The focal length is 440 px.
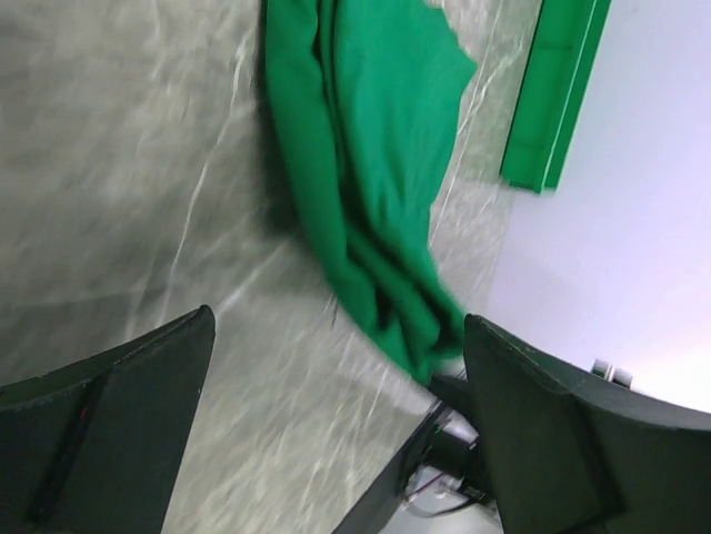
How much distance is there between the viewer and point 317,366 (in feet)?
0.953

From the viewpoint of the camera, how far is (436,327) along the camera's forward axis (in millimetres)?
181

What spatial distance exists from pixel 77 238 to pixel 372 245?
103 millimetres

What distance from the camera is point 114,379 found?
0.089 meters

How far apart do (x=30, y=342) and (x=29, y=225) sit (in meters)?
0.035

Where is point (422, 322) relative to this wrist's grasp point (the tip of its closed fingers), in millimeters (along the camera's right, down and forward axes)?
(34, 3, 27)

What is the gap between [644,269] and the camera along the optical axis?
734 mm

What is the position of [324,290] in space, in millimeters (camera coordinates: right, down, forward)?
(-18, 13, 271)

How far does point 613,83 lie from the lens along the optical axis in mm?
717

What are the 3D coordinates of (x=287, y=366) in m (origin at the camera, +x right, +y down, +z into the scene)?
(-0.039, 0.057, 0.257)

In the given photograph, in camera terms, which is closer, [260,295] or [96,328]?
[96,328]

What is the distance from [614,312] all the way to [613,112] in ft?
1.122

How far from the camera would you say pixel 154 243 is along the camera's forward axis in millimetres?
154

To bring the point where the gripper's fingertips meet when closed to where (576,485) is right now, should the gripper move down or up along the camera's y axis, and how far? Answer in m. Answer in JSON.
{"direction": "down", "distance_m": 0.019}

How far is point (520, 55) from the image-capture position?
0.530m

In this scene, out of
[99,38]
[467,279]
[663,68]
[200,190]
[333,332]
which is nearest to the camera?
[99,38]

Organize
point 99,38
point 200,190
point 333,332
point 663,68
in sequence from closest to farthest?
point 99,38, point 200,190, point 333,332, point 663,68

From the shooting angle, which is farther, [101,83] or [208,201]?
[208,201]

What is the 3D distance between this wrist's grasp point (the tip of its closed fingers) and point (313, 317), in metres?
0.120

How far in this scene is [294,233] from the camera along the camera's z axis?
0.741 ft

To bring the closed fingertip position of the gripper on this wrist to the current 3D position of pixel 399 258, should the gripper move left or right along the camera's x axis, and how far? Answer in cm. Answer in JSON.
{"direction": "right", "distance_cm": 2.4}

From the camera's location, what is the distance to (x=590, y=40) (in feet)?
2.335

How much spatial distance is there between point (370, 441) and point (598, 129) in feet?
2.126

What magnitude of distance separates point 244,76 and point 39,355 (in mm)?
120

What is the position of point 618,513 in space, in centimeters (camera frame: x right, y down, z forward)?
(4.0, 3.7, 6.5)

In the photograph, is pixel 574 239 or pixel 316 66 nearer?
pixel 316 66

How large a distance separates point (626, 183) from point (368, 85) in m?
0.704
